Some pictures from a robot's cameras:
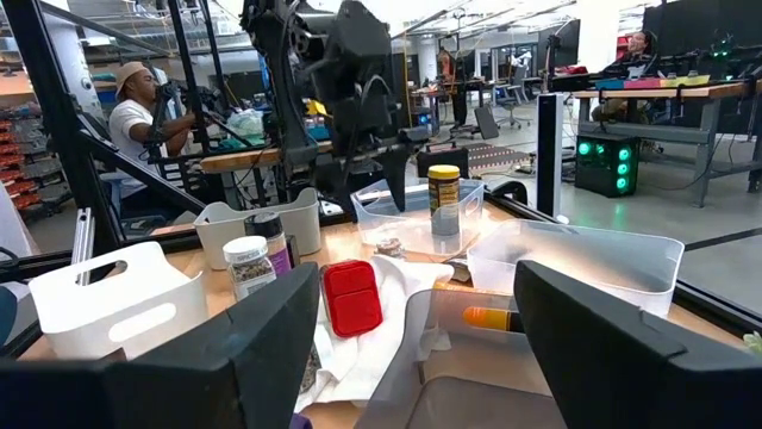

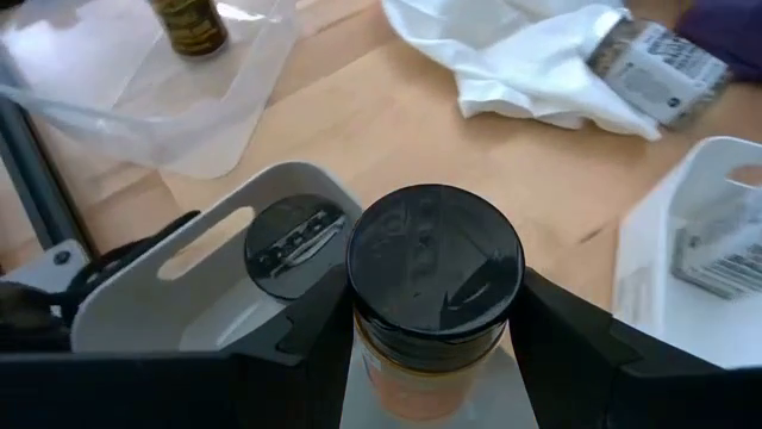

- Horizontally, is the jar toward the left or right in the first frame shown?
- Left
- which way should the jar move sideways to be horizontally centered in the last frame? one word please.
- Left
